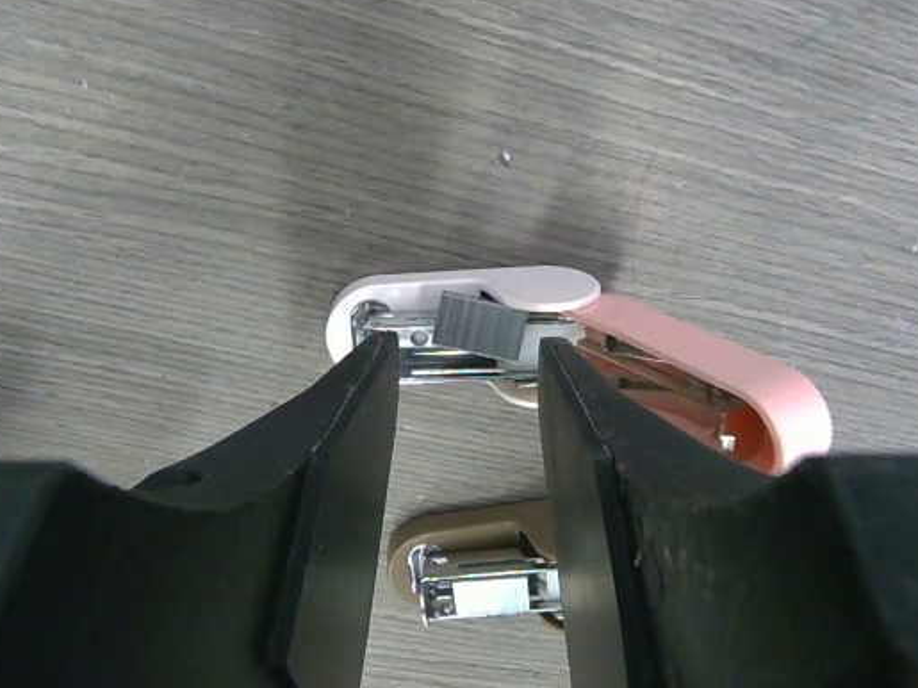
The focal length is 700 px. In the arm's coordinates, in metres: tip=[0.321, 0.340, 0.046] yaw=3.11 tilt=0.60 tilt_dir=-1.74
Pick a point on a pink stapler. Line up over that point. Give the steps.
Pink stapler: pixel (469, 323)
Going straight down, the gripper lands at: (462, 330)
Offset right in the picture ~ 0.002 m
Offset up in the picture ~ 0.002 m
Picture right, in the arm's axes = (cos(yaw), sin(yaw)) = (cos(3.11), sin(3.11)) = (-1.000, 0.032)
Picture up, in the arm's axes = (-sin(yaw), cos(yaw)) = (-0.032, -1.000)
Move = offset right * picture right + offset up * picture up = 0.002 * (-1.000, 0.032) + 0.002 * (-0.032, -1.000) = (-0.002, -0.002) m
New position = tip + move = (0.321, 0.340) + (-0.002, -0.002) = (0.319, 0.338) m
Distance to move = sqrt((-0.002)**2 + (-0.002)**2) = 0.003 m
Already lined up (within 0.02 m)? 0.003 < 0.02, so yes
